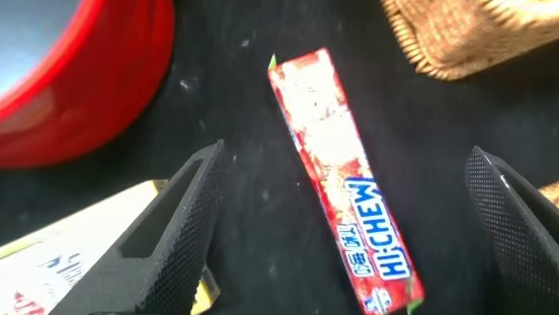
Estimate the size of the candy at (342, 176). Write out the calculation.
Physical span ≈ 12.1 cm
Edges: (295, 58), (396, 310)
Apparent span = √((396 - 295)² + (310 - 58)²) = 271 px
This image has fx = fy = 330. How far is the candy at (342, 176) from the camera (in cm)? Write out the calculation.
Depth = focal length · physical span / apparent span = 330 · 12.1 / 271 = 14.7 cm
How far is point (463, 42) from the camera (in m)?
0.133
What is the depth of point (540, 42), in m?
0.162
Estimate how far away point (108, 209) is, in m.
0.136
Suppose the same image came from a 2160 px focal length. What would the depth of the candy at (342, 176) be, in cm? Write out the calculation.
Depth = focal length · physical span / apparent span = 2160 · 12.1 / 271 = 96.4 cm
